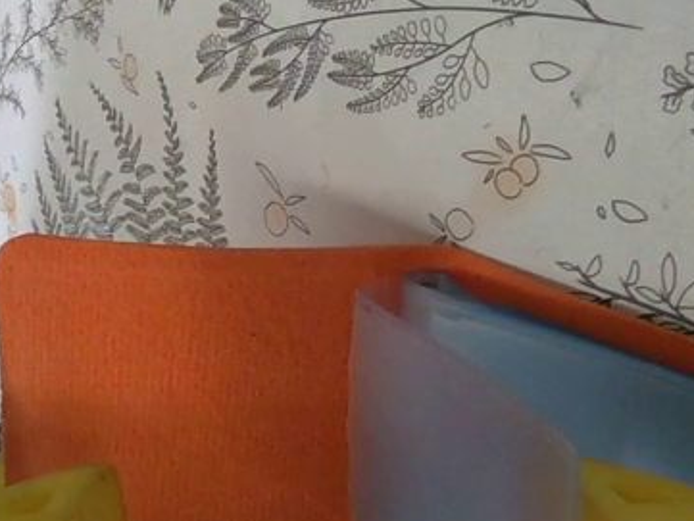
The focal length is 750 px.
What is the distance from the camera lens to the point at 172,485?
0.143 meters

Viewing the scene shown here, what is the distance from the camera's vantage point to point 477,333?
0.117 metres

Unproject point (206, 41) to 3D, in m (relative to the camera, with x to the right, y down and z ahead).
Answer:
(-0.034, -0.052, 0.175)

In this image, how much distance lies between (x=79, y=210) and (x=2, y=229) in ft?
0.287

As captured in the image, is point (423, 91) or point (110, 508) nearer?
point (110, 508)

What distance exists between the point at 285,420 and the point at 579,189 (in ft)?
0.221

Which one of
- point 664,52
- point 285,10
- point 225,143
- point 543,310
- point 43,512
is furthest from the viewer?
point 225,143

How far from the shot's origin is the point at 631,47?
101 mm

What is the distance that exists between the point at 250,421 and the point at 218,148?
7.1cm

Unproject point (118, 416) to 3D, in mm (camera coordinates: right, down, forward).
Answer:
(-41, 28, 135)

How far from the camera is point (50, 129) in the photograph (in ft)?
0.840

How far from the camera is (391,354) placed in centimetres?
12.7

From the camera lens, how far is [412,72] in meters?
0.131

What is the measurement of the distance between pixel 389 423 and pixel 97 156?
145 mm

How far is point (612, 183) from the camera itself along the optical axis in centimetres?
10.7

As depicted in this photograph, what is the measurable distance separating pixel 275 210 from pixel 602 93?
0.082 m

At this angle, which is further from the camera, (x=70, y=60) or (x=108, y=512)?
(x=70, y=60)

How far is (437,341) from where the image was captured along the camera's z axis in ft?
0.396

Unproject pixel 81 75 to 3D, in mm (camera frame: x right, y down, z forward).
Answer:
(-84, -58, 230)

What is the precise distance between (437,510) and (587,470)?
0.043 m

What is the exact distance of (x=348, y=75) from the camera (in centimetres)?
14.2

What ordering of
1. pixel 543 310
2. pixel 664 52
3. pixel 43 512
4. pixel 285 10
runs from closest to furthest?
1. pixel 43 512
2. pixel 664 52
3. pixel 543 310
4. pixel 285 10

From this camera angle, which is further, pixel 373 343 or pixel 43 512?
pixel 373 343
